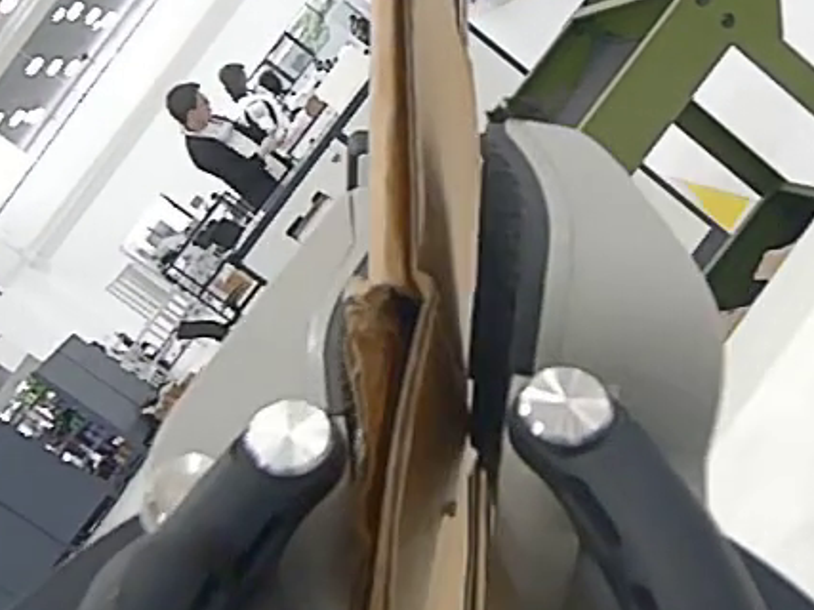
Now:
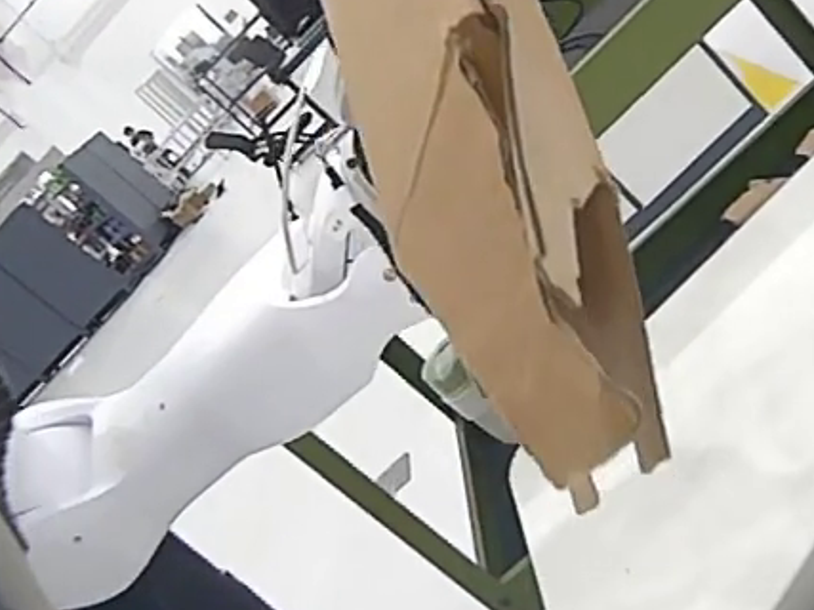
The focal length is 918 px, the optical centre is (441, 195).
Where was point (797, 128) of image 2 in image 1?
[753, 250]
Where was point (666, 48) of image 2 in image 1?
hidden
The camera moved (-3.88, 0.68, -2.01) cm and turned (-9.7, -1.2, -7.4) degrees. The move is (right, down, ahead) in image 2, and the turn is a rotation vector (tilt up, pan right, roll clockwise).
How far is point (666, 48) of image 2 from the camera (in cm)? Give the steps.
Match in image 1: hidden, so can't triangulate
Depth by eye ~ 74.0 cm
